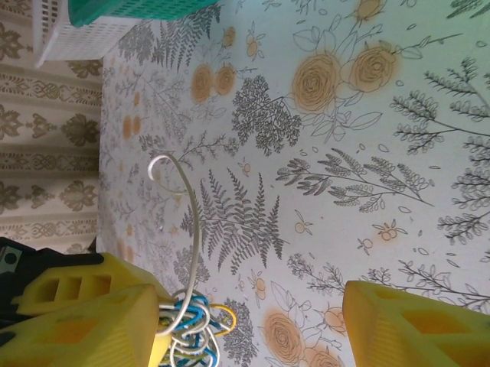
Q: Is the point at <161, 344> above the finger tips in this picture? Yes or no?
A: No
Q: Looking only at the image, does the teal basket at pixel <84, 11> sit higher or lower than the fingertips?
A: Higher
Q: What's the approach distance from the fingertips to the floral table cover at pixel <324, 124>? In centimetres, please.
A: 13.1 cm
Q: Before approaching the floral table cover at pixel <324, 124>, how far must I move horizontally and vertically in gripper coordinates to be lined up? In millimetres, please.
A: Right by 52 mm / up by 22 mm
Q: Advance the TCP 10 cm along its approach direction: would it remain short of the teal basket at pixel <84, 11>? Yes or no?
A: Yes
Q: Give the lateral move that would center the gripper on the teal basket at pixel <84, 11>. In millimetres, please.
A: Left by 146 mm
